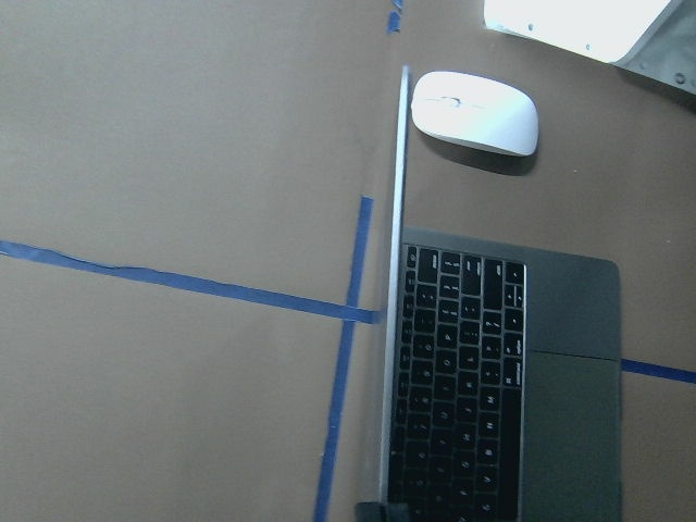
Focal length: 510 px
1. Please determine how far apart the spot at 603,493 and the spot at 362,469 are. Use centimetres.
A string stretched from the spot at 603,493 to the spot at 362,469 would measure 19cm.
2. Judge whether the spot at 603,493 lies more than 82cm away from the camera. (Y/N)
N
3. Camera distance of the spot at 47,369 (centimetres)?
The distance between the lens and the spot at 47,369 is 32cm.
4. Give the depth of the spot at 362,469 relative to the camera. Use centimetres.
Measured from the camera, the spot at 362,469 is 36cm away.
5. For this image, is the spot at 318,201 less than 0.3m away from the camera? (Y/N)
N
